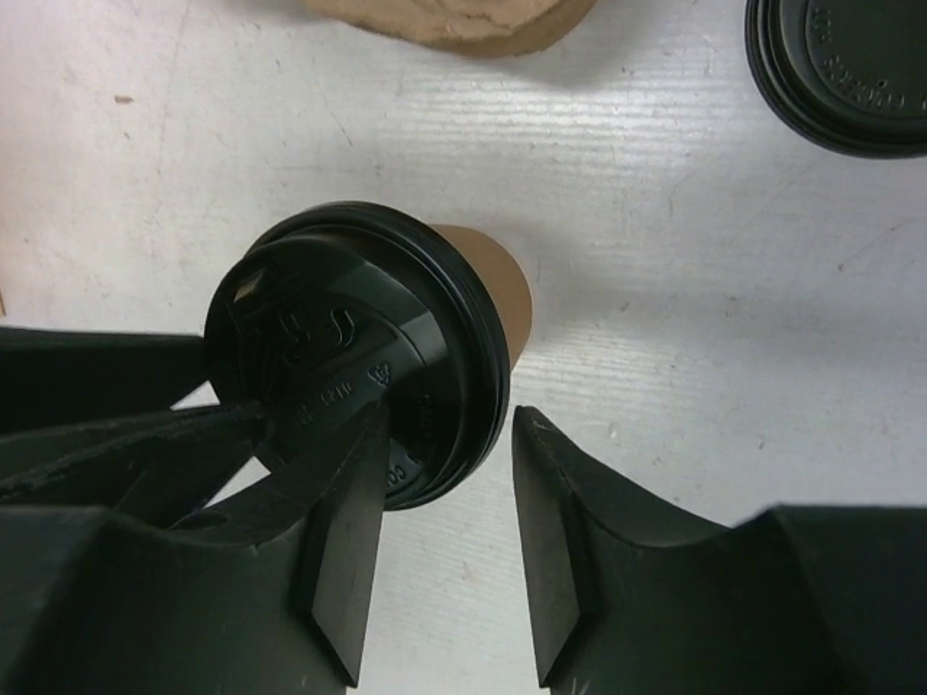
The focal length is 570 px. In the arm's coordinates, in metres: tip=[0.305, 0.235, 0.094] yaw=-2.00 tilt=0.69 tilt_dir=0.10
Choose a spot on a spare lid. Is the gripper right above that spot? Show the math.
Spare lid: pixel (848, 65)
Where the gripper would land: (449, 417)
Offset right in the picture ≈ 0.090 m
Offset up in the picture ≈ 0.093 m
Picture right, in the arm's axes = (cos(yaw), sin(yaw)) = (cos(-2.00), sin(-2.00)) = (-0.416, -0.909)
Picture up, in the arm's axes = (-sin(yaw), cos(yaw)) = (0.909, -0.416)
Move = offset right × picture right + offset up × picture up = 0.090 × (-0.416, -0.909) + 0.093 × (0.909, -0.416) = (0.047, -0.120) m
Goal = tip + move = (0.305, 0.235) + (0.047, -0.120) = (0.352, 0.115) m
Length of the move = √(0.047² + (-0.120)²) = 0.129 m
Lined up (within 0.02 m)? 0.129 ≥ 0.02, so no
